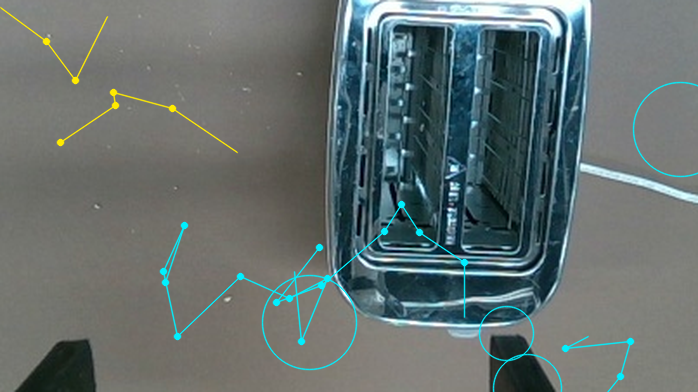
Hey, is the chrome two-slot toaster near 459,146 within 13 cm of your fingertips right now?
No
